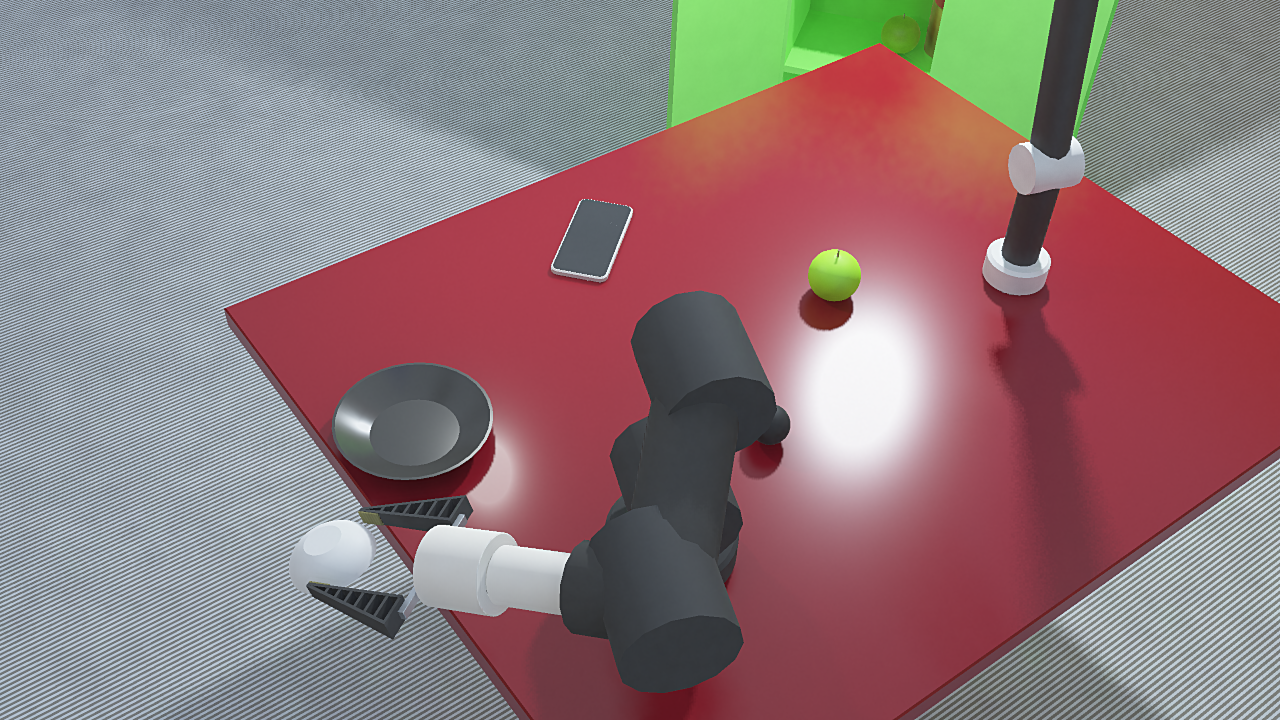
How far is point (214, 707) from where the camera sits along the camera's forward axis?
6.139 feet

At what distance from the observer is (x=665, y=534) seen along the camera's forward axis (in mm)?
1028

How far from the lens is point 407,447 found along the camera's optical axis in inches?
54.78

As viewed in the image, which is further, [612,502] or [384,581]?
[384,581]

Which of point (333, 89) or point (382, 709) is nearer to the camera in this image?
point (382, 709)

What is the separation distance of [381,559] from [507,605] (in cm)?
101.4

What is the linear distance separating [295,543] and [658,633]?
1225 mm

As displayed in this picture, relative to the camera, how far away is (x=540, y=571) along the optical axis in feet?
3.502

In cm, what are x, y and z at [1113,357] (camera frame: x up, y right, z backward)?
(0.3, 53.3, -152.3)

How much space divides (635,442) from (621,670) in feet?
0.921

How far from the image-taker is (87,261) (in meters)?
2.524

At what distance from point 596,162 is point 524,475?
1.759 feet

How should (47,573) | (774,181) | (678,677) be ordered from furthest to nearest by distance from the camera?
1. (47,573)
2. (774,181)
3. (678,677)

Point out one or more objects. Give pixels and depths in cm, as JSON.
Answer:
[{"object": "bowl", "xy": [332, 554], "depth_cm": 116.7}, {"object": "plate", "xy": [412, 421], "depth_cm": 141.7}]

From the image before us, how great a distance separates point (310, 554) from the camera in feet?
3.844

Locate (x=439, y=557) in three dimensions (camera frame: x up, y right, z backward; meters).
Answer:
(-0.160, -0.163, -1.099)

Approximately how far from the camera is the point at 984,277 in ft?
5.278

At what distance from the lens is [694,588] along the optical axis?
3.265 feet
